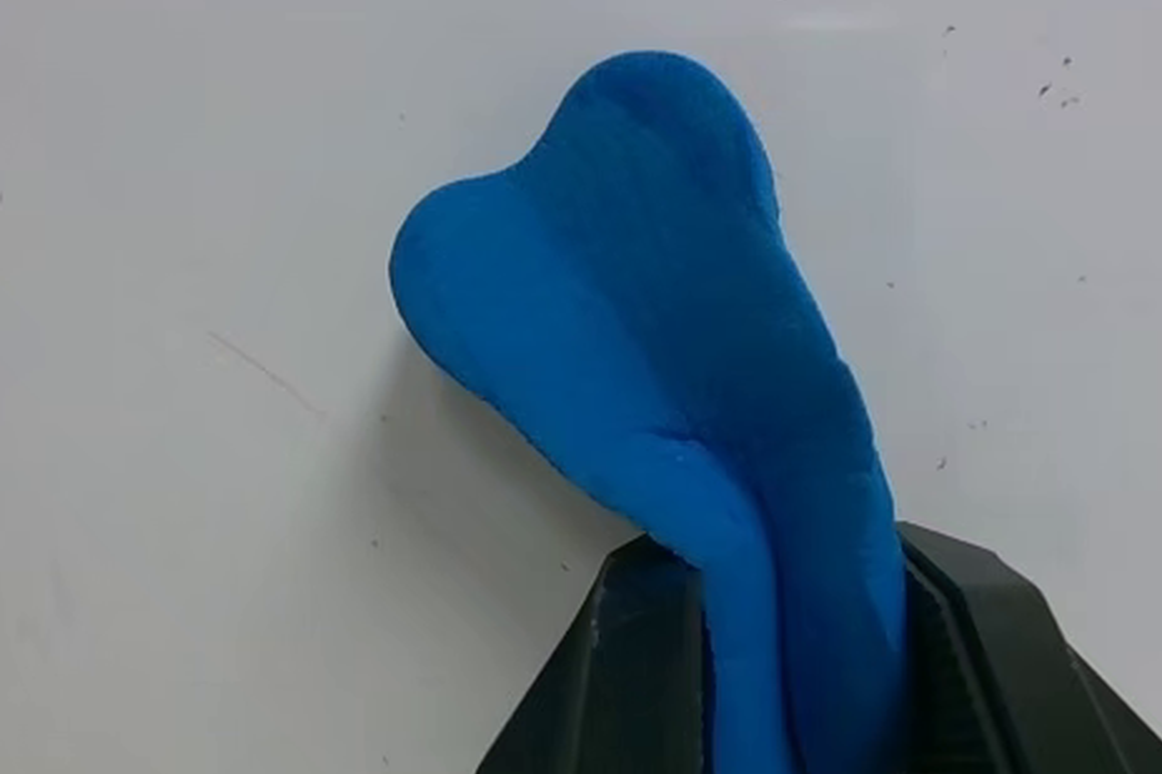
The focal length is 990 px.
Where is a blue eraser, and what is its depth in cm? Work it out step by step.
Position in the image: (604, 286)
Edges: (531, 148), (903, 737)
Apparent size = sqrt((903 - 531)^2 + (737 - 148)^2) = 697 px
True size: about 6.5 cm
Depth = focal length * true size / apparent size = 990 * 6.5 / 697 = 9.2 cm
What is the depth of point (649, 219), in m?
0.09
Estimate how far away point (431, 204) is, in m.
0.10
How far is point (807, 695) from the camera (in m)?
0.09
